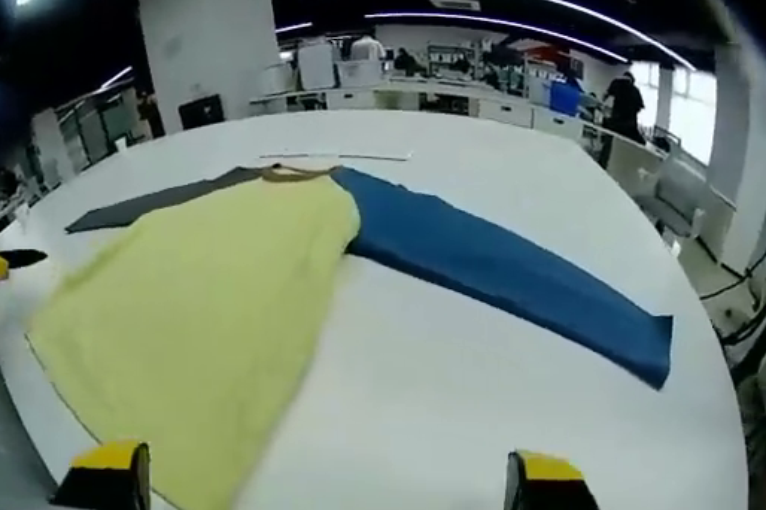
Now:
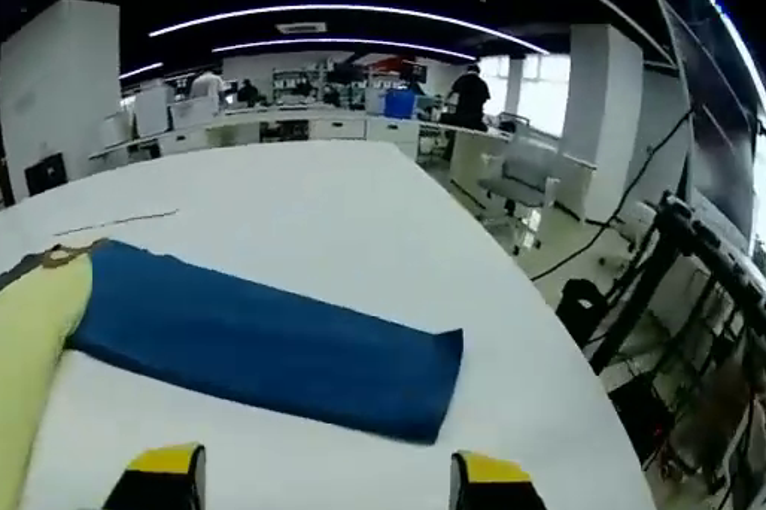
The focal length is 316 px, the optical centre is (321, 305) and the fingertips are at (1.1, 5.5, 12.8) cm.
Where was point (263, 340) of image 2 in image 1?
[544, 283]
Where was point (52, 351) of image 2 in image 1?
[337, 252]
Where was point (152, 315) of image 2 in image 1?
[442, 241]
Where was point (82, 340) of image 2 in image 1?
[369, 249]
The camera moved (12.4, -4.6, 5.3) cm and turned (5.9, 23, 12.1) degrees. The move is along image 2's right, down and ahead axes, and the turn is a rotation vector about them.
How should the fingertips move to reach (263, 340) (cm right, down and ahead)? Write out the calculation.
Same point in image 1: (544, 283)
Lens distortion: too large to triangulate
Estimated depth ≈ 21.3 cm
Right of the camera = (x - centre x) · depth / focal length = (263 - 321) · 21.3 / 316 = -3.9 cm
Down from the camera = (y - centre y) · depth / focal length = (340 - 305) · 21.3 / 316 = 2.4 cm
From the fingertips = (right, down, depth) - fingertips = (-3.9, 2.4, 21.3) - (1.1, 5.5, 12.8) = (-5.0, -3.1, 8.5) cm
Between the fingers? no
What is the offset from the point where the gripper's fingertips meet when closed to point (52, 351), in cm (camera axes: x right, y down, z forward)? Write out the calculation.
Same point in image 1: (337, 252)
Lens distortion: too large to triangulate
Estimated depth ≈ 19.0 cm
Right of the camera ≈ -22.4 cm
Down from the camera ≈ 3.8 cm
From the fingertips = (right, down, depth) - fingertips = (-22.4, 3.8, 19.0) - (1.1, 5.5, 12.8) = (-23.5, -1.7, 6.2) cm
Between the fingers? no
